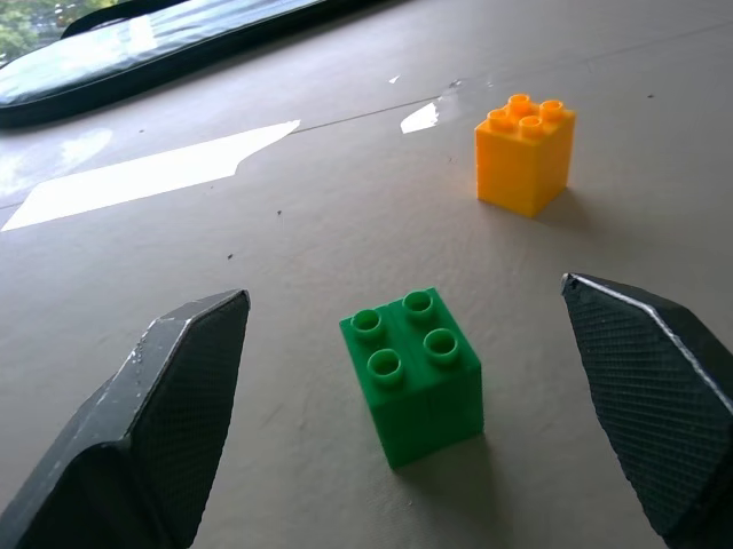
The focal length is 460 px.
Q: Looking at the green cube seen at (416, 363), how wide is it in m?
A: 0.028
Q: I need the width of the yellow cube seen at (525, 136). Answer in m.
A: 0.039
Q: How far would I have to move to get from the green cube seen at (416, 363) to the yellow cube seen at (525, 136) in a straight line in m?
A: 0.111
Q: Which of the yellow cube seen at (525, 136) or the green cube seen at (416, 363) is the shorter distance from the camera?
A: green cube
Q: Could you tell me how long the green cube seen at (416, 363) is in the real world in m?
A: 0.042
